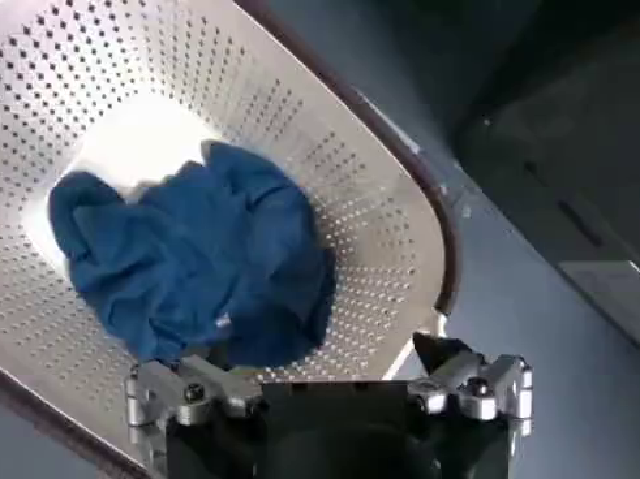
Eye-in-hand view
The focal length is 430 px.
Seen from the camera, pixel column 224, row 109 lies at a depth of 41 cm.
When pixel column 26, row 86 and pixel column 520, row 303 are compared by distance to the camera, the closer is pixel column 26, row 86.
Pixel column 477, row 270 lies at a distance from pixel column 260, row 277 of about 30 cm.
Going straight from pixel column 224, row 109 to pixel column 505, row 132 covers 30 cm.
